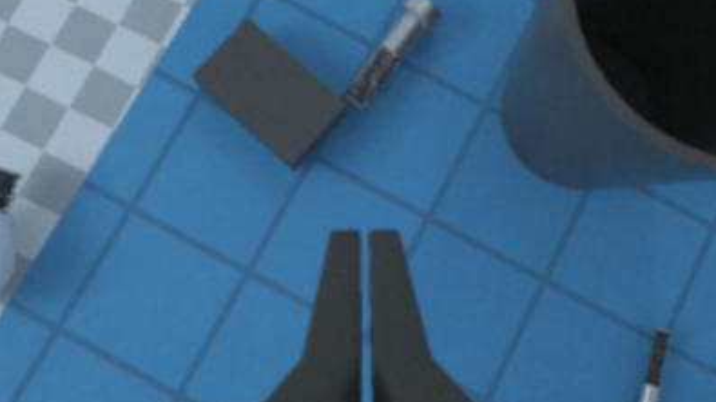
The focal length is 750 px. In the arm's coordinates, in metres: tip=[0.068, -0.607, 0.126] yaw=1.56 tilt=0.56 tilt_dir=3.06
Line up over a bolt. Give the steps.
Bolt: at (394, 49)
Spot straight below the gripper: (346, 281)
Error right in the image ≈ 0.017 m
Error up in the image ≈ 0.078 m
Image right, in the arm's axes = (cos(yaw), sin(yaw)) = (cos(1.56), sin(1.56)) = (0.011, 1.000)
Image up, in the arm's axes = (-sin(yaw), cos(yaw)) = (-1.000, 0.011)
Move = error right × image right + error up × image up = 0.017 × (0.011, 1.000) + 0.078 × (-1.000, 0.011) = (-0.078, 0.018) m
Goal = tip + move = (0.068, -0.607) + (-0.078, 0.018) = (-0.010, -0.589) m
Distance to move = √((-0.078)² + 0.018²) = 0.080 m
Lined up to begin with (within 0.02 m)? 0.080 ≥ 0.02, so no
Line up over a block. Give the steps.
Block: at (270, 95)
Spot straight below the gripper: (346, 281)
Error right in the image ≈ -0.025 m
Error up in the image ≈ 0.062 m
Image right, in the arm's axes = (cos(yaw), sin(yaw)) = (cos(1.56), sin(1.56)) = (0.011, 1.000)
Image up, in the arm's axes = (-sin(yaw), cos(yaw)) = (-1.000, 0.011)
Move = error right × image right + error up × image up = -0.025 × (0.011, 1.000) + 0.062 × (-1.000, 0.011) = (-0.062, -0.024) m
Goal = tip + move = (0.068, -0.607) + (-0.062, -0.024) = (0.006, -0.631) m
Distance to move = √((-0.062)² + (-0.024)²) = 0.066 m
Lined up to begin with (within 0.02 m)? 0.066 ≥ 0.02, so no
